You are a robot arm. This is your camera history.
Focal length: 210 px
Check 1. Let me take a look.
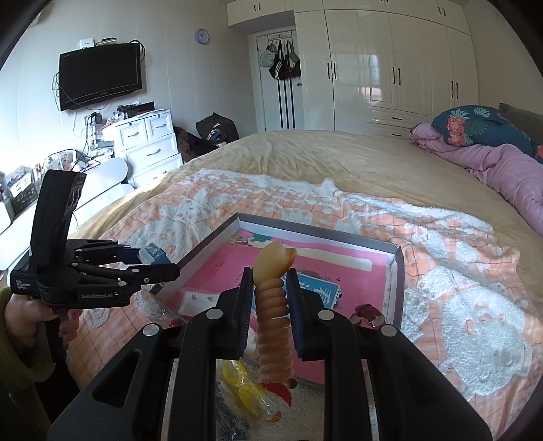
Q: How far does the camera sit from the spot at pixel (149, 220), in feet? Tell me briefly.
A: Depth: 1.6 feet.
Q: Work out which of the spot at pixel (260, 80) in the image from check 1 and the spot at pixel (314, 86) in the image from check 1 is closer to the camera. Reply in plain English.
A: The spot at pixel (314, 86) in the image from check 1, I think.
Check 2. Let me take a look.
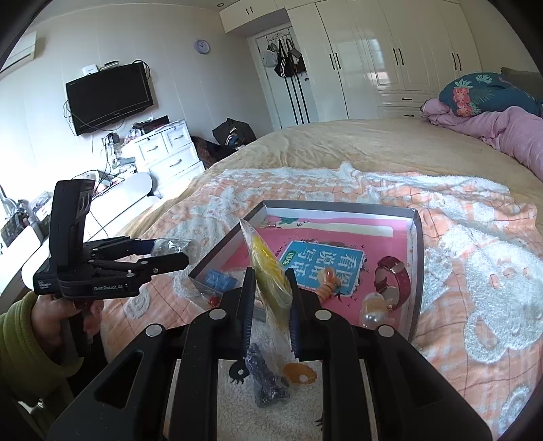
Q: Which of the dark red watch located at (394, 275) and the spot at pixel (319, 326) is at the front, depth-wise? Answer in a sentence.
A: That's the spot at pixel (319, 326).
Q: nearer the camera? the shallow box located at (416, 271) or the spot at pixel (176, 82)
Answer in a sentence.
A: The shallow box located at (416, 271) is nearer the lens.
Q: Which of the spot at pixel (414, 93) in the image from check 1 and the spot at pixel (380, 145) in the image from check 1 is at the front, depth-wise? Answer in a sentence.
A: That's the spot at pixel (380, 145) in the image from check 1.
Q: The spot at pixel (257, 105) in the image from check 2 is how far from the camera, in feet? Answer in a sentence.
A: It's roughly 9.8 feet from the lens.
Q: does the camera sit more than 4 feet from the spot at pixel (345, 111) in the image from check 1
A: yes
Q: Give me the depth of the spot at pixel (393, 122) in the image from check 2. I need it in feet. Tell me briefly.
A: Estimated at 3.8 feet.
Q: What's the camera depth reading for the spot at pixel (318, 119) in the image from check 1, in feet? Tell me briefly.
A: 7.8 feet, roughly.
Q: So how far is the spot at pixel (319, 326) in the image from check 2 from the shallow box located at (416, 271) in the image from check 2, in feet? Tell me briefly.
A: Best guess: 0.7 feet.
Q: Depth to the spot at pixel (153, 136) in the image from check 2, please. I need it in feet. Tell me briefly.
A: 4.4 feet or so.
